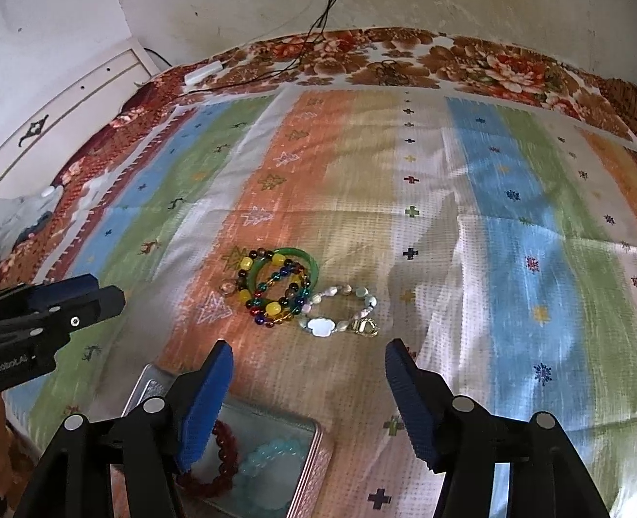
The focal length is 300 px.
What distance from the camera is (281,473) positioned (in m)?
0.181

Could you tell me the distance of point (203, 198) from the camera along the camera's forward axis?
41.5 cm

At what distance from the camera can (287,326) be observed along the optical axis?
27.0 cm

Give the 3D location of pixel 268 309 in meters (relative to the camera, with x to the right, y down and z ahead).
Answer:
(-0.047, 0.047, 0.274)

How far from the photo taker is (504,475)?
14.8cm

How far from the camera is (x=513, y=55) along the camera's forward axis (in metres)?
0.567

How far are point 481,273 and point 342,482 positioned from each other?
22.8 cm

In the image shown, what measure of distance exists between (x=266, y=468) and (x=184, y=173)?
469 mm

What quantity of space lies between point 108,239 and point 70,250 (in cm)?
11.8

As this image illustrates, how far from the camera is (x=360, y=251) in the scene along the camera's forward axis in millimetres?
310

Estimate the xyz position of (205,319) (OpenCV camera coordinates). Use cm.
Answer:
(-11.4, 6.1, 28.4)

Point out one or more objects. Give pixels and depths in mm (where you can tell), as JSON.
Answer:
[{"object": "floral blanket", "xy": [485, 63], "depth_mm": 594}, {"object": "open metal tin", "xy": [310, 457], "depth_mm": 135}, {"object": "striped cloth", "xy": [509, 258], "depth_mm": 268}, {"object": "pale blue bead bracelet", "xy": [273, 457]}, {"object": "white stone bracelet", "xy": [344, 313]}]

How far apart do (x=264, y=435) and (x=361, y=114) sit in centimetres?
52.2

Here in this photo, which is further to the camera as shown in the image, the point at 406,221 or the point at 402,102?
the point at 402,102

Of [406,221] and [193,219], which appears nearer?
[406,221]

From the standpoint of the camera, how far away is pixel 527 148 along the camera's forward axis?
39.8 centimetres

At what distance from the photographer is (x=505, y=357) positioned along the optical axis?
213mm

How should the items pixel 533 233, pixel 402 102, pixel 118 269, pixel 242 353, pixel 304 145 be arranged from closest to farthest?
pixel 242 353 < pixel 533 233 < pixel 118 269 < pixel 304 145 < pixel 402 102
